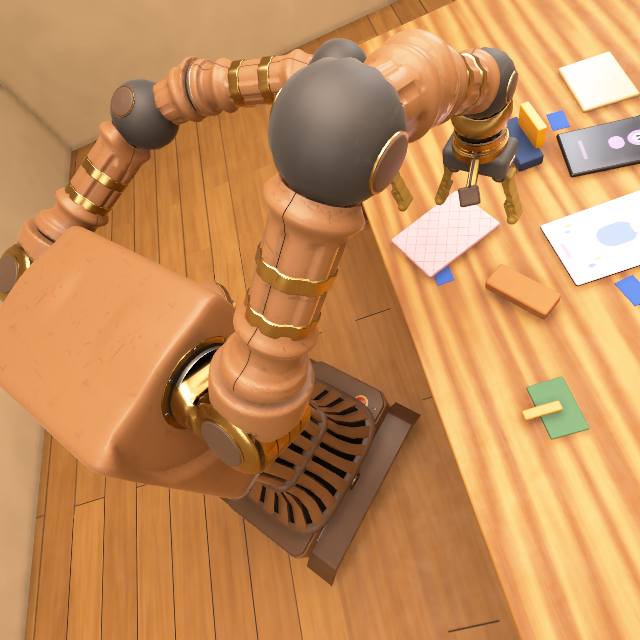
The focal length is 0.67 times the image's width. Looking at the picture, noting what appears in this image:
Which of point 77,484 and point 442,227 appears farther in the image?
point 77,484

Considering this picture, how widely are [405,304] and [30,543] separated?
1.754 metres

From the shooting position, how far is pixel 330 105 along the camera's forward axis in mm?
252

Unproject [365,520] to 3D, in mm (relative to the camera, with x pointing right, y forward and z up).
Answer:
(143, 1366, -629)

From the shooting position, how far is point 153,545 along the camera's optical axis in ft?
5.039

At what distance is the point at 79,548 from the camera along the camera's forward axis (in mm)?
1615

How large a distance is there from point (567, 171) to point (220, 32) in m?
2.233

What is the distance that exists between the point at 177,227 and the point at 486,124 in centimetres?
192.8

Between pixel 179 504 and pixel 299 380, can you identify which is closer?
pixel 299 380

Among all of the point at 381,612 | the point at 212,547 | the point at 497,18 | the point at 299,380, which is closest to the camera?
the point at 299,380

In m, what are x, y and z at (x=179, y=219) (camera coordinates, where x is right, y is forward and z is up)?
(-0.715, 2.214, 0.512)

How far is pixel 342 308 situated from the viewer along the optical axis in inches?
67.41

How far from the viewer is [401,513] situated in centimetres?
134.4

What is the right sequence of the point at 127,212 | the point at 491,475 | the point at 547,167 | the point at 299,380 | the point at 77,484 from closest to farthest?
the point at 299,380 → the point at 491,475 → the point at 547,167 → the point at 77,484 → the point at 127,212

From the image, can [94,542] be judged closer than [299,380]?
No

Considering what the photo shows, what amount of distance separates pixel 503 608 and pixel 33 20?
312.4 cm

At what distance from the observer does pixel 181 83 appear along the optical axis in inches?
22.27

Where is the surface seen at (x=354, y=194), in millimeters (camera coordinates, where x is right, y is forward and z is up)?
(23, 285, 82)

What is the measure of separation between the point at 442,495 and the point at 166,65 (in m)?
2.604

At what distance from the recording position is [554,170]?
0.890 meters

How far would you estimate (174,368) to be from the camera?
48.6 centimetres

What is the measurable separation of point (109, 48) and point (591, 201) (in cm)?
254.6

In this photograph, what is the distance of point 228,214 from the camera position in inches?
83.62
